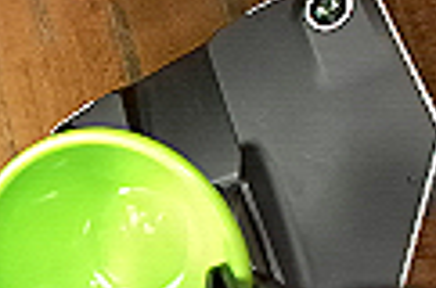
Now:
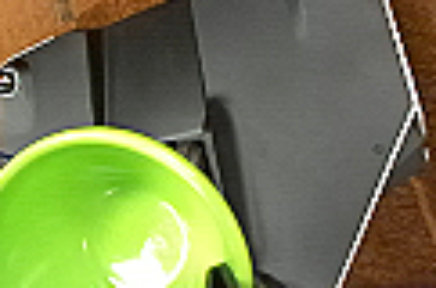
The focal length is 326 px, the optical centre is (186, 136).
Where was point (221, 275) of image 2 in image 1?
on the gripper
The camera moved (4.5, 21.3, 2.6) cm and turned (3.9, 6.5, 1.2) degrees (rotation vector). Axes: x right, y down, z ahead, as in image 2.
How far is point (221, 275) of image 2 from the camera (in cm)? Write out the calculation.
Match in image 1: it moves with the camera, so can't triangulate
Estimated depth ≈ 11.2 cm
